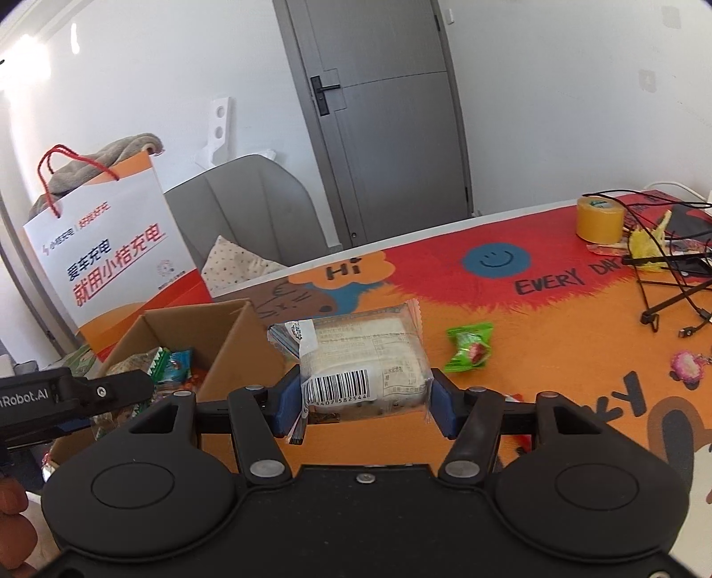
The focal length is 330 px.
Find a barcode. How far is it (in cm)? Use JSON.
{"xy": [338, 387], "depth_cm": 11.5}
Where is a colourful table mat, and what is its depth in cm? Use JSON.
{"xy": [556, 338], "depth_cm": 28.6}
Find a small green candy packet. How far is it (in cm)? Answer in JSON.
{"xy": [470, 347], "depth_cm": 27.5}
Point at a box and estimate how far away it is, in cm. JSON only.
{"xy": [240, 347], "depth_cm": 24.3}
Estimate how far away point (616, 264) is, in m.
0.347
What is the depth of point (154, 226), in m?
0.370
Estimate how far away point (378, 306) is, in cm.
39.9
